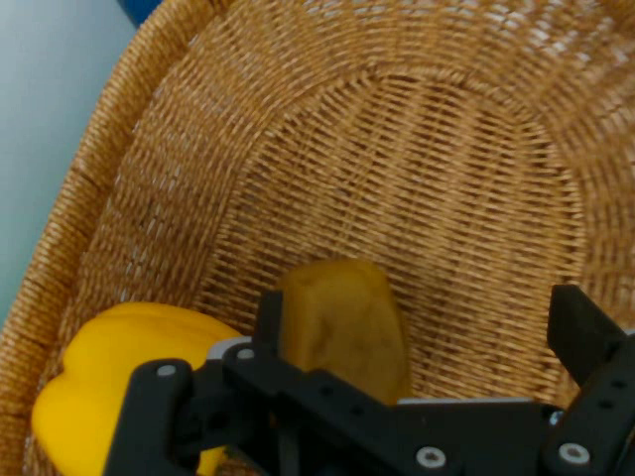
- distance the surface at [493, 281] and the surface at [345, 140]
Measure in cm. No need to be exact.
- Just about 10 centimeters.
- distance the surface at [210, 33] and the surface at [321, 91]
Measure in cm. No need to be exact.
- Just about 6 centimeters.
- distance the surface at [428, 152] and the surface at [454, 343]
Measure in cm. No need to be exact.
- Just about 10 centimeters.
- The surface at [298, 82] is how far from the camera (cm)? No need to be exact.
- 32 centimeters, roughly.
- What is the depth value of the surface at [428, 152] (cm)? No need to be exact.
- It's roughly 31 centimeters from the lens.
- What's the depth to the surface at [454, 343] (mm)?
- Maybe 280 millimeters.
